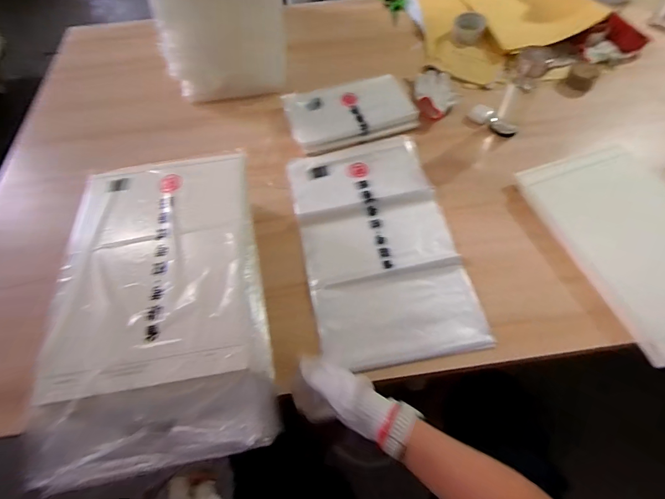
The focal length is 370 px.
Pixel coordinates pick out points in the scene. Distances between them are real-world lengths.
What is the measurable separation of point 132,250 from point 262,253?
22.0 centimetres

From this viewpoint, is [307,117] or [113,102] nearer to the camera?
[307,117]

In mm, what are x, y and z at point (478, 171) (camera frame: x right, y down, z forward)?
(323, -172, 805)

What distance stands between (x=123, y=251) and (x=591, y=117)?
43.66 inches

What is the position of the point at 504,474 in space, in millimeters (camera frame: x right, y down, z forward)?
(185, 241, 406)

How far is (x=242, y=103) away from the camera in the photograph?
95.9cm

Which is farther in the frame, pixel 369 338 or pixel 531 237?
pixel 531 237

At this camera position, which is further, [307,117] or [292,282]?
[307,117]

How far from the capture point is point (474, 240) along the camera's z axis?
726mm

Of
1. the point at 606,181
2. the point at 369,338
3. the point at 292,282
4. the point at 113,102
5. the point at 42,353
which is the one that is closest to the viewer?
the point at 42,353

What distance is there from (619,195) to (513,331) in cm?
40.9

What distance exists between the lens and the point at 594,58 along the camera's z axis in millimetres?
974

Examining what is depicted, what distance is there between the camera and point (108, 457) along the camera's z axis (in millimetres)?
443

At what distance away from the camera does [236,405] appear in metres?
0.462

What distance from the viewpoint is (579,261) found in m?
0.705

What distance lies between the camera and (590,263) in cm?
69.8

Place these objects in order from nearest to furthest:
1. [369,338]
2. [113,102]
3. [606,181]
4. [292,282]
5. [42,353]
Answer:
[42,353]
[369,338]
[292,282]
[606,181]
[113,102]

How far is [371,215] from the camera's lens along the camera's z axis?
2.525 feet

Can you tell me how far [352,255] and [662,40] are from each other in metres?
1.128

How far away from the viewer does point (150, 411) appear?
18.22 inches

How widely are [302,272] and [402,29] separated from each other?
0.891 meters

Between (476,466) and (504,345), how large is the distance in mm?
245

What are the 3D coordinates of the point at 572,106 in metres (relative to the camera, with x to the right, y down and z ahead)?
(0.627, -0.374, 0.945)
